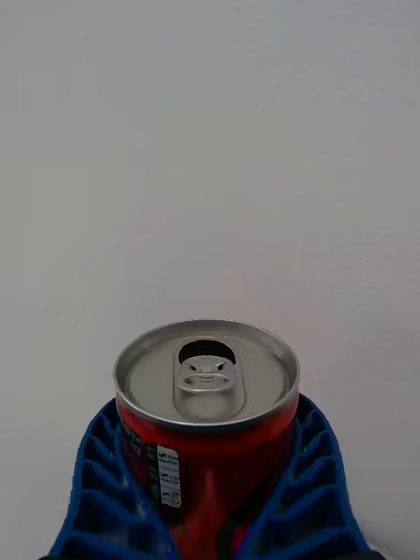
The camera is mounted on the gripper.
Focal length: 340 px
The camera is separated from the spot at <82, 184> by 0.24 metres.
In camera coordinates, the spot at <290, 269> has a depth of 0.22 metres.
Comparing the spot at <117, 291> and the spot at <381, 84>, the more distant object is the spot at <117, 291>.
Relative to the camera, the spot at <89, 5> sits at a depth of 0.23 metres.
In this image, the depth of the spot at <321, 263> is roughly 0.21 metres.
